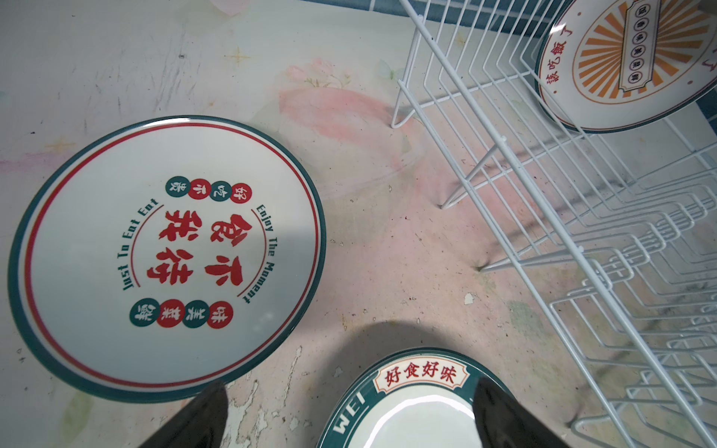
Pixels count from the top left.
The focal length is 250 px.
**Is it true that the part of the dish rack located at [593, 206] is anywhere but the left half of the image?**
Yes

**Of left or right, which half of the picture contains the part of the red-character plate located at [138, 254]?**
Left

